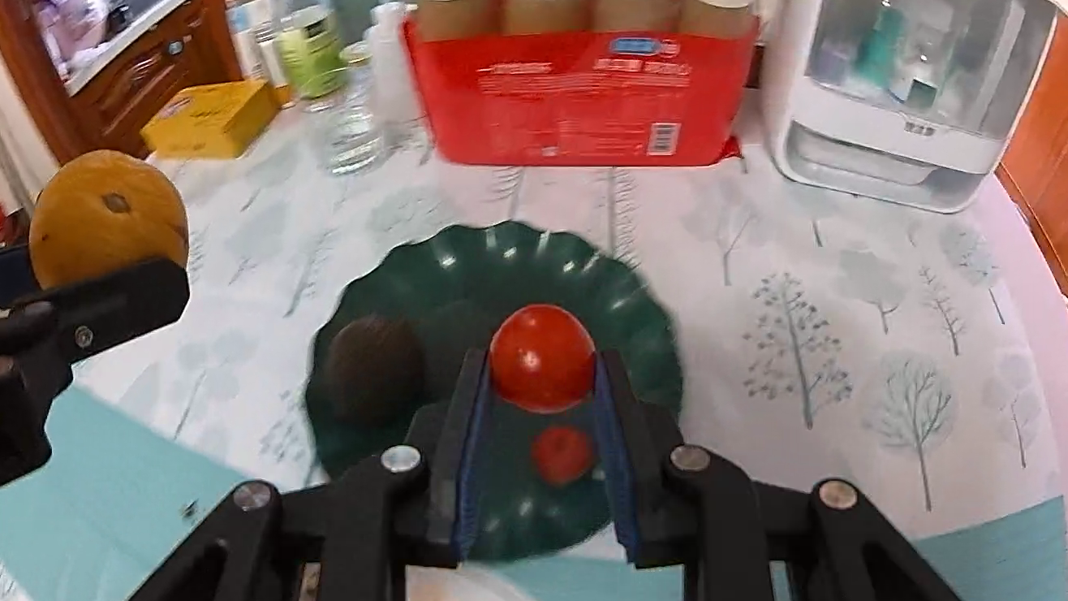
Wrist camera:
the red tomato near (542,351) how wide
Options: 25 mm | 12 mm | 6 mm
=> 25 mm
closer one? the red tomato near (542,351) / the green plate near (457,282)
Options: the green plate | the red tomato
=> the red tomato
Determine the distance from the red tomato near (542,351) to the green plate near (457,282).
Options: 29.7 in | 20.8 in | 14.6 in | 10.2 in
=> 10.2 in
